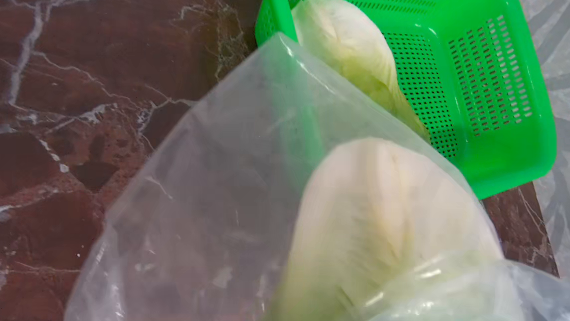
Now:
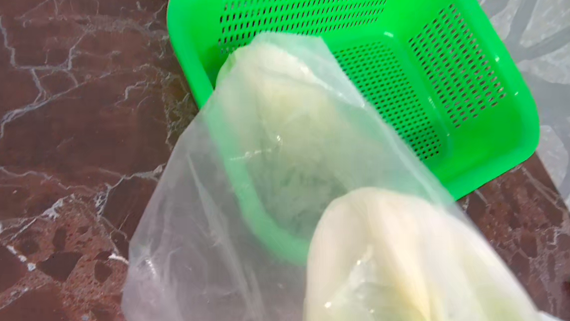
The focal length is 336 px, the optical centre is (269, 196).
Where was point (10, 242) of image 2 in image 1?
[43, 137]
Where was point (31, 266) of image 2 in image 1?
[63, 167]
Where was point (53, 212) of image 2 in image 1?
[93, 117]
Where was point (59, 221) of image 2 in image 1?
[98, 128]
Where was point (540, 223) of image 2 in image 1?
[524, 241]
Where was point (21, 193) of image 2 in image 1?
[61, 87]
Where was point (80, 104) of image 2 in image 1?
[133, 10]
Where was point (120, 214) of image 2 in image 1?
[161, 137]
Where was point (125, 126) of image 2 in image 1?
[177, 47]
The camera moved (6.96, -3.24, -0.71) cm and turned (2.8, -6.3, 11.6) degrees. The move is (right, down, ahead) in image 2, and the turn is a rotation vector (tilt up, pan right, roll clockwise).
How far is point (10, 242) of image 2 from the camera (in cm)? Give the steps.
Same point in image 1: (43, 137)
Lens distortion: small
With the camera's turn undone = (43, 137) rotated by (-2.8, 6.3, -11.6) degrees = (89, 197)
Parallax in x = 89 - 10 = 79 px
Pixels from centre = 89 - 269 = -180 px
Depth = (focal length · move right - pixels from centre · move ahead) / parallax = (336 · 6.96 - (-180) · (-0.71)) / 79 = (2338.56 - 127.8) / 79 = 2210.76 / 79 = 28.0 cm
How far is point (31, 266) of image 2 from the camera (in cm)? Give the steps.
Same point in image 1: (63, 167)
Lens distortion: small
With the camera's turn undone = (63, 167) rotated by (-2.8, 6.3, -11.6) degrees = (111, 221)
Parallax in x = 111 - 31 = 80 px
Pixels from centre = 111 - 269 = -158 px
Depth = (focal length · move right - pixels from centre · move ahead) / parallax = (336 · 6.96 - (-158) · (-0.71)) / 80 = (2338.56 - 112.18) / 80 = 2226.38 / 80 = 27.8 cm
